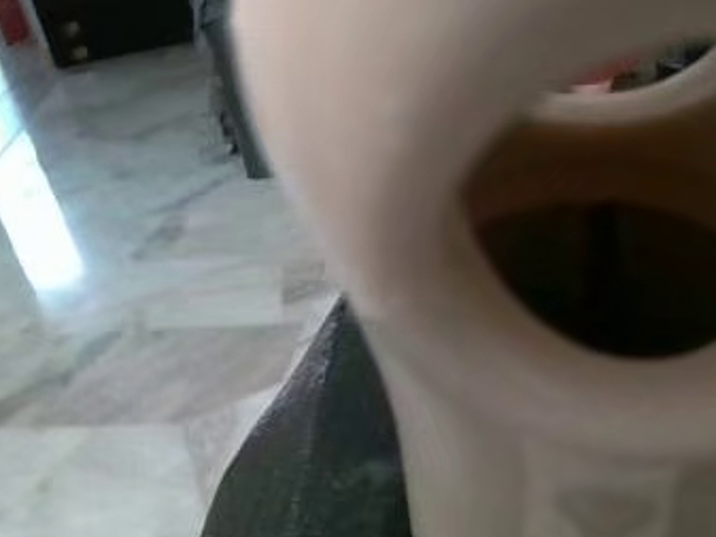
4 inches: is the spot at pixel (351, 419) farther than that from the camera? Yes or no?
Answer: no
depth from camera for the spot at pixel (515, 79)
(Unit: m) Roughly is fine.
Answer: 0.05 metres
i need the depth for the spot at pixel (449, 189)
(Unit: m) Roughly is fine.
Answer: 0.05 metres
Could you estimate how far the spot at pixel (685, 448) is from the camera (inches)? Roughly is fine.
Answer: 2 inches
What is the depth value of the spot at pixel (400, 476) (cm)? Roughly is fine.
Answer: 6 centimetres
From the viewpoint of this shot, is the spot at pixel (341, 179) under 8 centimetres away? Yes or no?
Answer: yes
